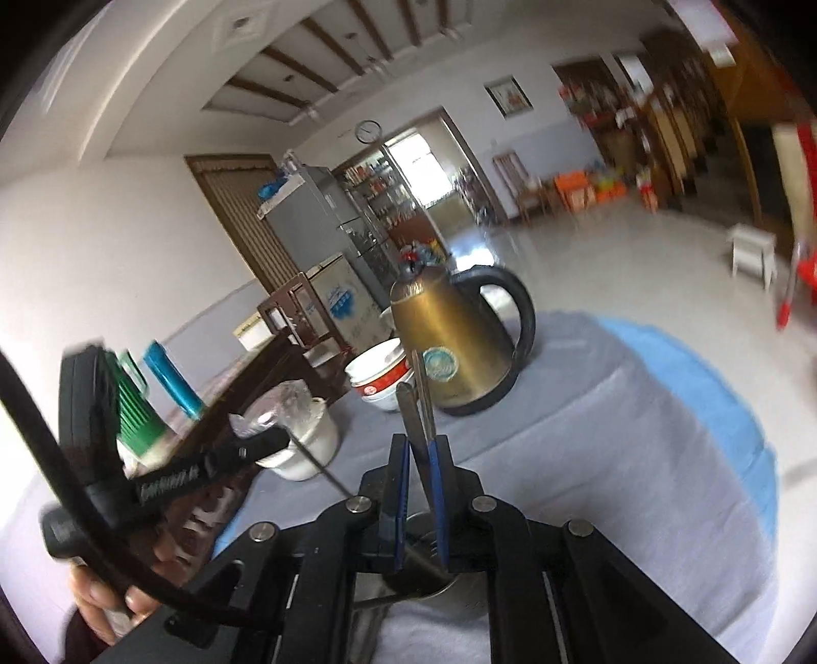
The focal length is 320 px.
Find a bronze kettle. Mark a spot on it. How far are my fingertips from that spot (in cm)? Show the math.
Where the fingertips would meet: pixel (416, 447), depth ≈ 12.9 cm
Bronze kettle: pixel (443, 319), depth ≈ 41.8 cm
Ahead = object depth − fingertip depth = 41.8 − 12.9 = 28.9 cm
Right of the fingertips ≈ 3.9 cm
Down from the fingertips ≈ -9.1 cm
Distance = √(ahead² + right² + down²) = √(28.9² + 3.9² + (-9.1)²) = 30.5 cm
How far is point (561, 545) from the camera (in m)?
0.07
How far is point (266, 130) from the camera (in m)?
2.72
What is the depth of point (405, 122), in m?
3.47
